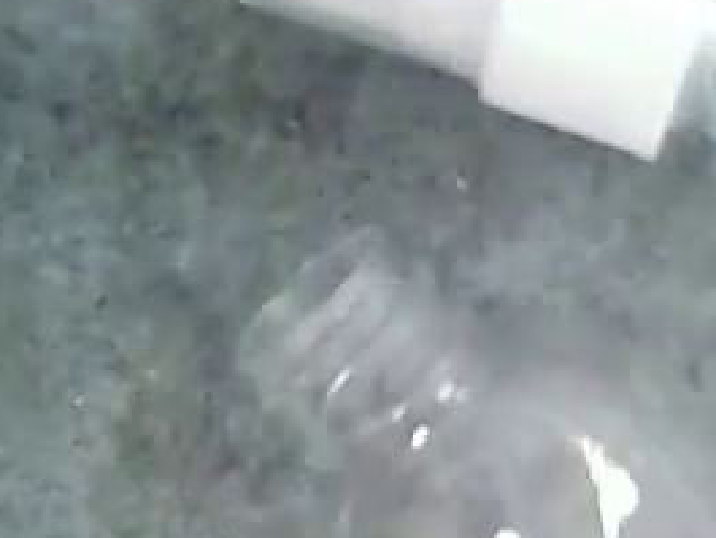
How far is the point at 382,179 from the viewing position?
132 mm

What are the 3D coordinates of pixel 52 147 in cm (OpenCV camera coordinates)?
(-3.2, -1.3, 13.1)

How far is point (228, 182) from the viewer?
0.132 metres

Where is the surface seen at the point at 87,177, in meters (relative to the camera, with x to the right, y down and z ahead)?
(-0.029, -0.010, 0.132)

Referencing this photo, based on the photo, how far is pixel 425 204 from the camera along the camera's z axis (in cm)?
13.3

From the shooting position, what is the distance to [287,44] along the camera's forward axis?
12.7cm

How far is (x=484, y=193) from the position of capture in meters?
0.133

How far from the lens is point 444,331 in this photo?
138mm

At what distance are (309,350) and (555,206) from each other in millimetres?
32

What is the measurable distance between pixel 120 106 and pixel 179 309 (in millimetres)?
23

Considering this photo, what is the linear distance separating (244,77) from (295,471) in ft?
0.153

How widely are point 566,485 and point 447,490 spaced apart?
0.014 meters

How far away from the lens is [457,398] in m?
0.141

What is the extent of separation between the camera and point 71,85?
12.9 centimetres

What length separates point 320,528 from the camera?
146 mm

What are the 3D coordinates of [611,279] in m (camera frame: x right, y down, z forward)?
(0.029, 0.001, 0.136)

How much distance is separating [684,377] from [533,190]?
2.9 centimetres
